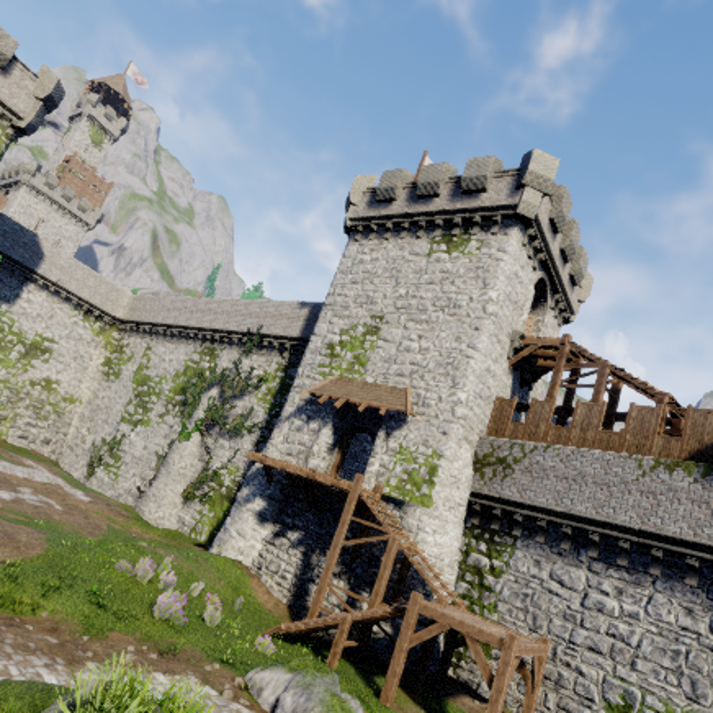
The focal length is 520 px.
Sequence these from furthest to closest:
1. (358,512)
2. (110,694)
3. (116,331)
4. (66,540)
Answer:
(116,331)
(358,512)
(66,540)
(110,694)

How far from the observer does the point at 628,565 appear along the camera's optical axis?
1791 cm

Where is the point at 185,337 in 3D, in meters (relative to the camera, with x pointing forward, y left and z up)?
(39.77, 13.25, 1.41)

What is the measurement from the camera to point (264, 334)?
34.6 m

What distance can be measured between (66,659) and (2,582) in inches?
135

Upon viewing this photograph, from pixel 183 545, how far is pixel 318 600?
12343mm

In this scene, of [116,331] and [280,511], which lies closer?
[280,511]

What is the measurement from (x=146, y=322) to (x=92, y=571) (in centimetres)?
3022

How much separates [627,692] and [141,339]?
3947 cm

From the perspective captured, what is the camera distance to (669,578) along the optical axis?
17.0 meters

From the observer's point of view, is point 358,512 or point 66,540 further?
point 358,512

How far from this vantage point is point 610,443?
20.4 metres

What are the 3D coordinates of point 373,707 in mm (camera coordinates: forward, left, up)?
(14642, -479, -10144)

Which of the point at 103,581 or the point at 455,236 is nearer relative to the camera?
the point at 103,581

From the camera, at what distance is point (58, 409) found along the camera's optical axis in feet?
136

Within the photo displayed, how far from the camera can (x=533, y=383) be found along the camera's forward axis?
96.3 feet

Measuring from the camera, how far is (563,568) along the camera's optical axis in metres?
19.3

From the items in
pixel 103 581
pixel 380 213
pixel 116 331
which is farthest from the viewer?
pixel 116 331

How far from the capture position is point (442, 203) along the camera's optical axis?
27.4 metres

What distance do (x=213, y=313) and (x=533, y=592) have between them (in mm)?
28342

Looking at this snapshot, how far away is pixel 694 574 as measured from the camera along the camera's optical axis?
16479 millimetres

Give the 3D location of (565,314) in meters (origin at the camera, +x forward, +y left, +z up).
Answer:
(31.54, -12.08, 2.36)

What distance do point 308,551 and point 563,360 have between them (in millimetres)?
14456
